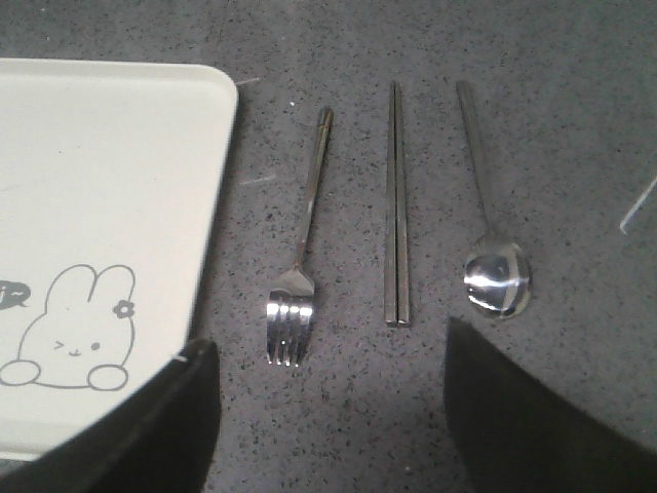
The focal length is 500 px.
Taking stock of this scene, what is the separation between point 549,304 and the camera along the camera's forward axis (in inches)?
11.00

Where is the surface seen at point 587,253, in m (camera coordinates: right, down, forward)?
(0.153, 0.011, 0.296)

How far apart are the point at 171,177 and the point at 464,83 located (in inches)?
8.62

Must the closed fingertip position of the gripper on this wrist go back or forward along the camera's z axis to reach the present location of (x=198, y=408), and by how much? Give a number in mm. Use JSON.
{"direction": "back", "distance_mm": 18}

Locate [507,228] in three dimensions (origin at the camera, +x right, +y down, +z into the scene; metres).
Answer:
(0.110, -0.004, 0.306)

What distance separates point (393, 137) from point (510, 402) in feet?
0.92

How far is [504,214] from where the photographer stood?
1.023 ft

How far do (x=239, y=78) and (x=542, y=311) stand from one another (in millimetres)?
263

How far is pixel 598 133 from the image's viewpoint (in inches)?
13.61

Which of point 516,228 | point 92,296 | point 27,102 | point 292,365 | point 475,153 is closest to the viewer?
point 292,365

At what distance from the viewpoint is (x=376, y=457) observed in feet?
0.79

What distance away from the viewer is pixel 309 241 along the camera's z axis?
0.996ft

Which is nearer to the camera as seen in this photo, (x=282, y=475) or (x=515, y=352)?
(x=282, y=475)

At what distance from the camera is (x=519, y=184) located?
0.32m

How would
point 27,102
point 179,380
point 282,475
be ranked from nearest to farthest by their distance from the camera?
point 179,380 < point 282,475 < point 27,102

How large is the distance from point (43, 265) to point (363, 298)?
0.19 meters

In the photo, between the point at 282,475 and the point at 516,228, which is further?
the point at 516,228

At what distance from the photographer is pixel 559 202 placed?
0.32 meters

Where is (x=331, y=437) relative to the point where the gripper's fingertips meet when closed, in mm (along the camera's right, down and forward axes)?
(0, 66, 128)

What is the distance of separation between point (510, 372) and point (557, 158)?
28.0cm

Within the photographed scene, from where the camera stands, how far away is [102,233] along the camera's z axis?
0.31m

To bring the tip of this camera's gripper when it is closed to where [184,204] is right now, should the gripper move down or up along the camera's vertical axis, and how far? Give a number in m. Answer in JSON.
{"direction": "up", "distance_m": 0.050}

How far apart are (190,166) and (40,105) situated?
0.13 meters

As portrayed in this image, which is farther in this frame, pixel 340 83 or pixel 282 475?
pixel 340 83

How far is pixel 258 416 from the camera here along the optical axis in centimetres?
25.1

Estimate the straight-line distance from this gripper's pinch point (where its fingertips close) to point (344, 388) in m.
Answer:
0.15

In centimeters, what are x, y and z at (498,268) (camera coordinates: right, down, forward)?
(9.9, 1.9, 29.1)
